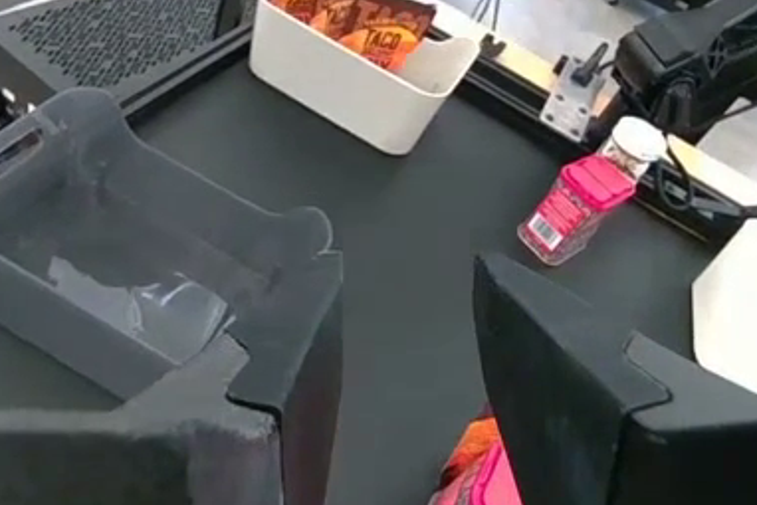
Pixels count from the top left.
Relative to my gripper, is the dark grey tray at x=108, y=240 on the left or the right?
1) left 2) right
1)
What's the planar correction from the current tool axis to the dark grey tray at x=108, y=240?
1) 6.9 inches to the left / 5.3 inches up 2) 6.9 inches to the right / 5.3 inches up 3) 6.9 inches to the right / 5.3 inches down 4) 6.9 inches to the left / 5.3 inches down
4)
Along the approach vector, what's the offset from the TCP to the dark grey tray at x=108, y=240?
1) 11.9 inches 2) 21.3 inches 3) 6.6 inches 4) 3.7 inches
1)
